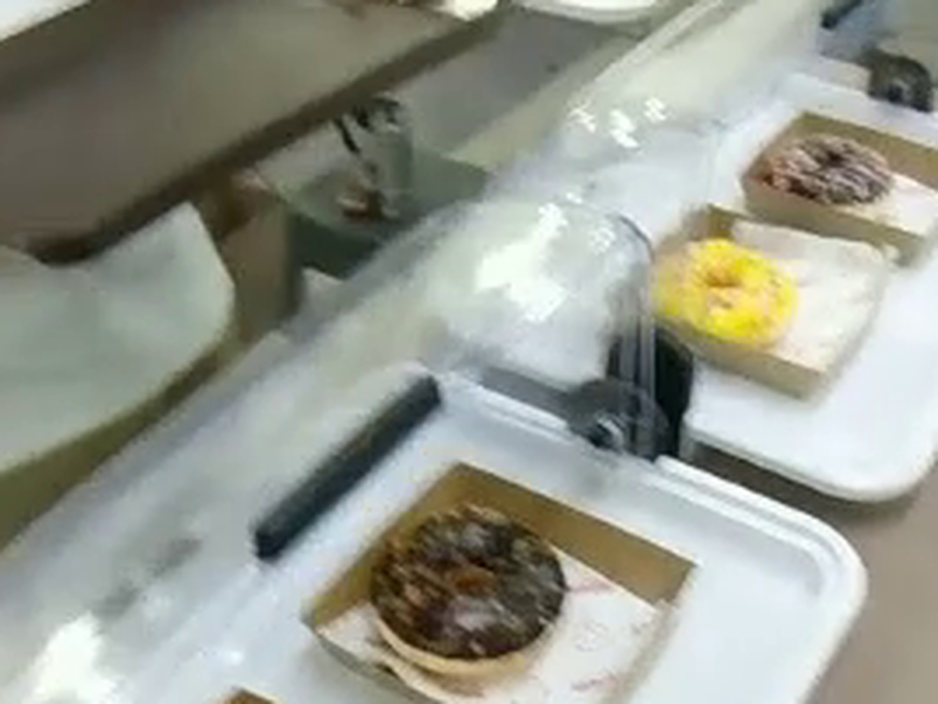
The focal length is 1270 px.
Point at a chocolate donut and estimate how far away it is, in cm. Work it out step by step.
Location: (470, 590)
Opposite edges: (387, 553), (547, 633)
Apparent size = sqrt((547 - 387)^2 + (633 - 553)^2) = 179 px
Physical size: about 8.4 cm
Distance from the camera = focal length * physical size / apparent size = 1270 * 8.4 / 179 = 59.6 cm
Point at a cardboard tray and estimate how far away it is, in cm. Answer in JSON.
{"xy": [911, 159], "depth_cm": 87.8}
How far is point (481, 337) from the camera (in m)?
0.461
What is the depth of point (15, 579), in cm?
44.1
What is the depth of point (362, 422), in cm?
42.8
